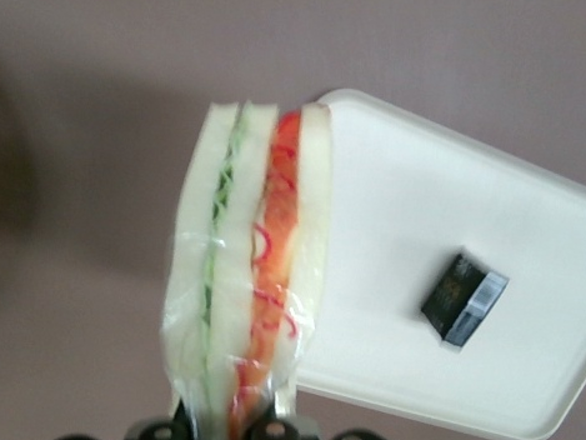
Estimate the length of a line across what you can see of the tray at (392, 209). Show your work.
Actual size ~ 28.2 cm
Edge pixels: (394, 414), (503, 153)
Size in pixels = sqrt((503 - 394)**2 + (414 - 153)**2) = 283 px
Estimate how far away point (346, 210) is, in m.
0.425
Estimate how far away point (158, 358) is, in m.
0.446
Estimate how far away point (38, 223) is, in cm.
39.4
